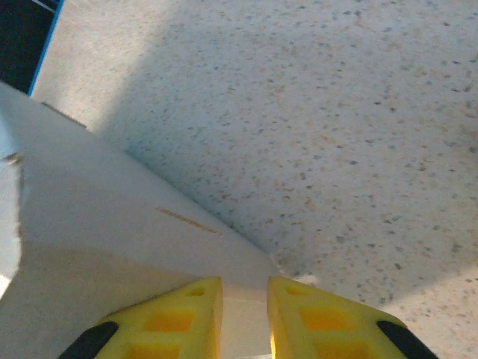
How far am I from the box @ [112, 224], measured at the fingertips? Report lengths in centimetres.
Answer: 4.5 cm.
